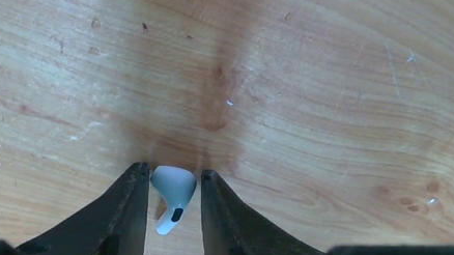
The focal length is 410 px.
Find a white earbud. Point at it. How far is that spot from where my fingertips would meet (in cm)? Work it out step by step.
Where the fingertips would meet: pixel (171, 174), depth ≈ 14.9 cm
White earbud: pixel (174, 182), depth ≈ 14.7 cm
Ahead = object depth - fingertip depth = 14.7 - 14.9 = -0.2 cm
Right of the fingertips ≈ 0.1 cm
Down from the fingertips ≈ 0.3 cm
Distance = √(ahead² + right² + down²) = √((-0.2)² + 0.1² + 0.3²) = 0.4 cm
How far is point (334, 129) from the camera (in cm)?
14.2
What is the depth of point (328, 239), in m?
0.167
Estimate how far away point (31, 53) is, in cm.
12.9
